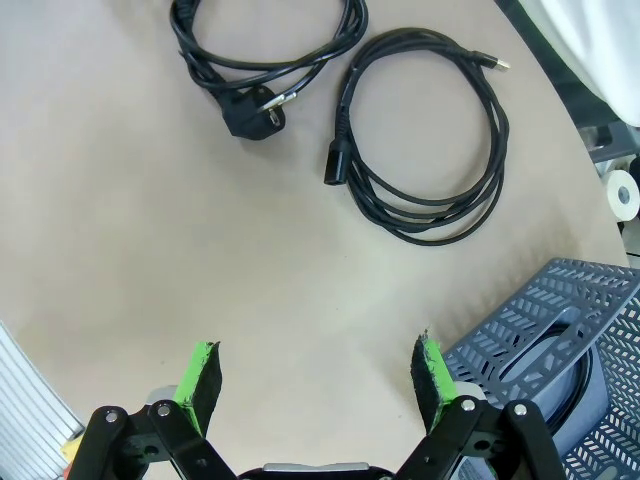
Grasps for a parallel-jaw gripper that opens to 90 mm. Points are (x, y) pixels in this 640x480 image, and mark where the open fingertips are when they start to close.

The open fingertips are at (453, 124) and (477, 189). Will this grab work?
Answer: No

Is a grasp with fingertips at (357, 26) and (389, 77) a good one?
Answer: No

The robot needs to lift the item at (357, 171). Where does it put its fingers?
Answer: [[450, 180], [474, 244]]

